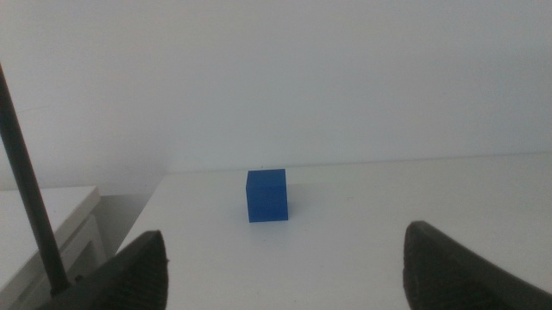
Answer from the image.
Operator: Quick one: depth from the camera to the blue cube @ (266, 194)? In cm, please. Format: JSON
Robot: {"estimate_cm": 49.3}
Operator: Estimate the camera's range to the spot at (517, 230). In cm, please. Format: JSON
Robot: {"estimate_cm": 45.1}
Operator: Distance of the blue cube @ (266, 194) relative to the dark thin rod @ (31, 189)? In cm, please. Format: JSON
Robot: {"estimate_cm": 25.6}
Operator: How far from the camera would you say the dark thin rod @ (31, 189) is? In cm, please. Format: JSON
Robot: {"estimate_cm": 40.4}
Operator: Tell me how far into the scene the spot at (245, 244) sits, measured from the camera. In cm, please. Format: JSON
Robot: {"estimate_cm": 46.6}
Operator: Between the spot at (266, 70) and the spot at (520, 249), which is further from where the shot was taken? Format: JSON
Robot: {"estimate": "spot at (266, 70)"}
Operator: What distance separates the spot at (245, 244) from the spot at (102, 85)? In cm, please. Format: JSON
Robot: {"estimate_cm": 35.1}
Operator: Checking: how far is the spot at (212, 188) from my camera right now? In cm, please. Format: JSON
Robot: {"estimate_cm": 61.5}
